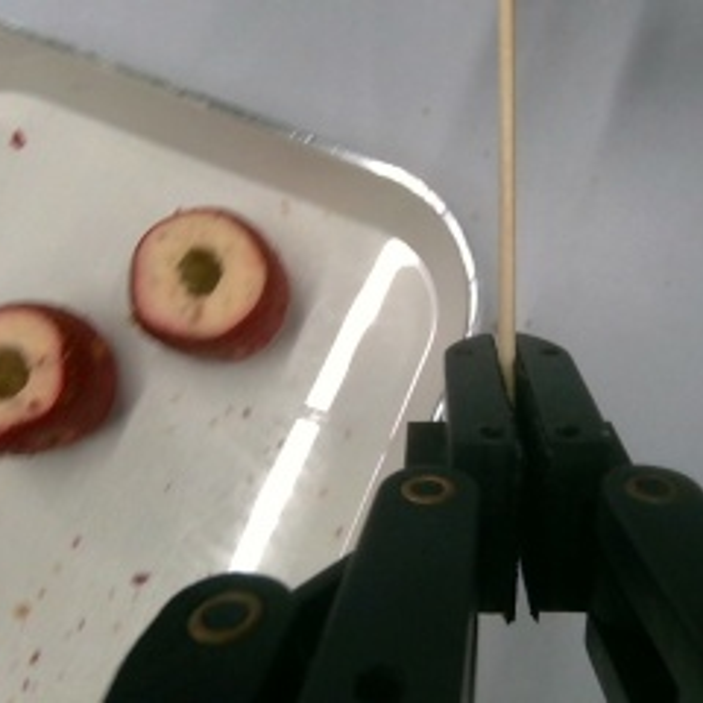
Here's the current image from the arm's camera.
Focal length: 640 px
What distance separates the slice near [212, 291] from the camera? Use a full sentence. The camera is separated from the slice near [212, 291] by 125 mm.
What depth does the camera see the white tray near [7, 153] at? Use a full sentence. The camera sees the white tray near [7, 153] at a depth of 150 mm.
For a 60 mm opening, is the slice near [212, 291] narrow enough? yep
